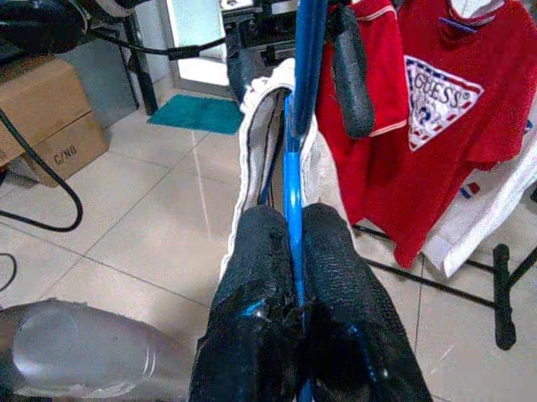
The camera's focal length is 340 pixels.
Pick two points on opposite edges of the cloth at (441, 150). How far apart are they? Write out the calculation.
Real size ~ 53.6 cm
Edges: (415, 256), (471, 34)
Apparent size = sqrt((471 - 415)**2 + (256 - 34)**2) = 229 px
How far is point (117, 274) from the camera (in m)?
1.088
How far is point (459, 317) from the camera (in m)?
0.955
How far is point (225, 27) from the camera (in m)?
0.207
